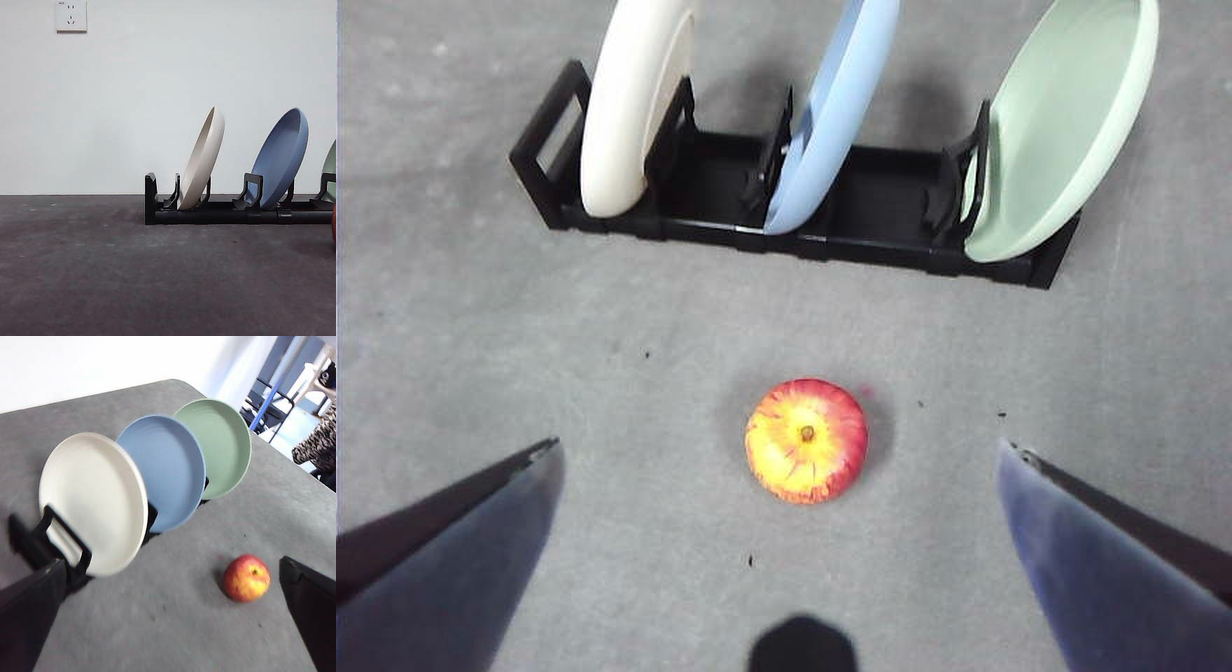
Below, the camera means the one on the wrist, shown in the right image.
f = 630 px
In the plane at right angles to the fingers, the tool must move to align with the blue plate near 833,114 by 2.2cm to the right and 5.9cm up.
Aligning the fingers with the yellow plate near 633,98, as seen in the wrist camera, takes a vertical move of 6.7cm up.
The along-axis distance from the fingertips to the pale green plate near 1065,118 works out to 33.6cm.
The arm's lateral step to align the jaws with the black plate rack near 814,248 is 1.5cm to the right.
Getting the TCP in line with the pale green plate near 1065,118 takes 18.3cm to the right and 5.3cm up.
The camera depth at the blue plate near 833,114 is 35.1cm.
